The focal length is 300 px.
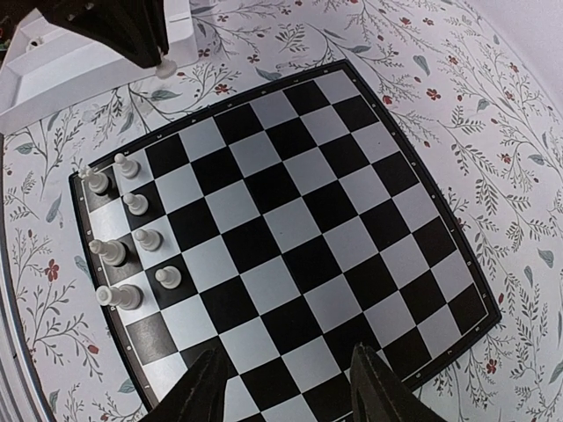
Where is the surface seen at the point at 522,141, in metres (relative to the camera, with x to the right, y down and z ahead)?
(0.284, -0.079, 0.270)

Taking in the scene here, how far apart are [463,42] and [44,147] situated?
20.70 inches

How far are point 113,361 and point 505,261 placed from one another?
1.162 feet

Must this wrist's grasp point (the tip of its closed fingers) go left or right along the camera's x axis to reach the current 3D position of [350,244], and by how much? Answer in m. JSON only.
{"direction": "right", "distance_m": 0.047}

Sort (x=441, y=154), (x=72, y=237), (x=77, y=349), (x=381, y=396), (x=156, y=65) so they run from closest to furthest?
1. (x=381, y=396)
2. (x=156, y=65)
3. (x=77, y=349)
4. (x=72, y=237)
5. (x=441, y=154)

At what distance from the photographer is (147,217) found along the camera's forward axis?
0.688 feet

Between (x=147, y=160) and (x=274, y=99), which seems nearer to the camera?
(x=147, y=160)

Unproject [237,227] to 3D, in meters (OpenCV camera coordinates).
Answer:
(-0.032, 0.013, 0.211)

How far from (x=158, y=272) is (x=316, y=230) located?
114 mm

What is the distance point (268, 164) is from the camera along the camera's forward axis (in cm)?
22.6

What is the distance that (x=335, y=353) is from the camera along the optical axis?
188mm

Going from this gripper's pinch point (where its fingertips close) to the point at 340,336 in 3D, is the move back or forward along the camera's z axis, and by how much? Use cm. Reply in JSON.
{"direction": "forward", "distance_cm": 9.8}

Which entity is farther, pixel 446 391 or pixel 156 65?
pixel 446 391

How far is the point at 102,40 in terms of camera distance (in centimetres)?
13.8

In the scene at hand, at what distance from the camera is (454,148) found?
0.851ft

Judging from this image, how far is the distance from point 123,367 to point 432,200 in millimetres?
281

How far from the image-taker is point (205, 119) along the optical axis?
0.777 ft

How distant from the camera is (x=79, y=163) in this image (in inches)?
9.40

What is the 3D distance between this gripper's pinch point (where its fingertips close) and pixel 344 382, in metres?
0.12

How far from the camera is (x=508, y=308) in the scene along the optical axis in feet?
0.70

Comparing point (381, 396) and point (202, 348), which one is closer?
point (381, 396)

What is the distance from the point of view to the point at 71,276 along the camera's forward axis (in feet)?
0.68

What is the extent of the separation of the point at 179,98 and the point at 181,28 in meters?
0.11

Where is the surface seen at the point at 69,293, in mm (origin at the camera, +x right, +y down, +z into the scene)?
(-182, 72, 204)

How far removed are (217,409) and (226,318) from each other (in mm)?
109

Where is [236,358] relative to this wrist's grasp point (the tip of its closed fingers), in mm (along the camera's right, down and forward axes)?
(-33, 48, 91)

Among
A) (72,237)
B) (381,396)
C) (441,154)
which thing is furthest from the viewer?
(441,154)
